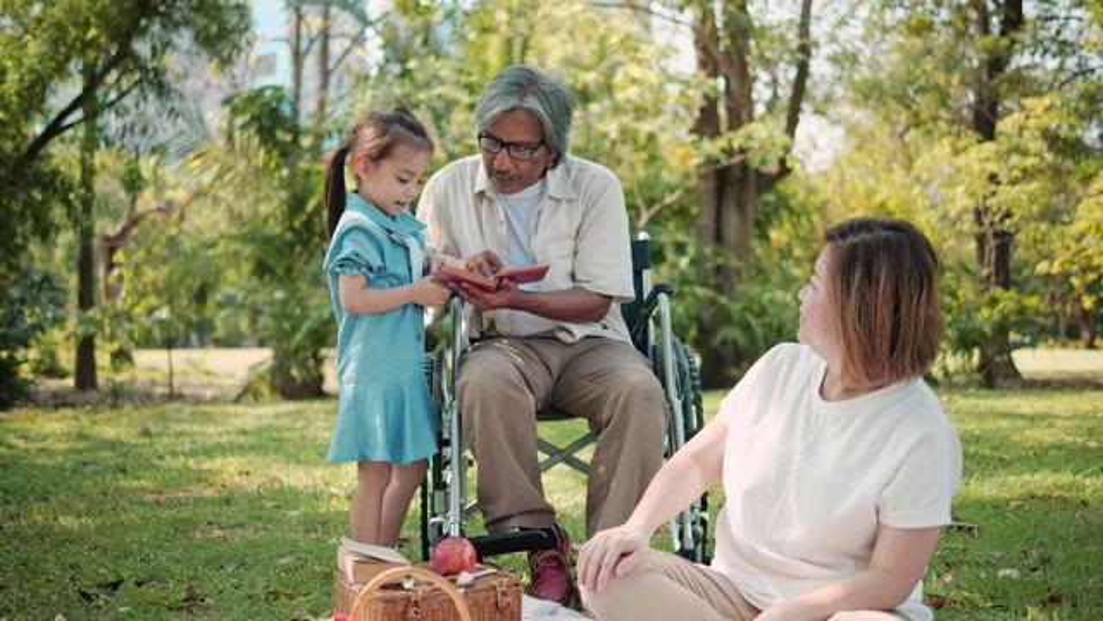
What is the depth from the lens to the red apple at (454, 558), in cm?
259.4
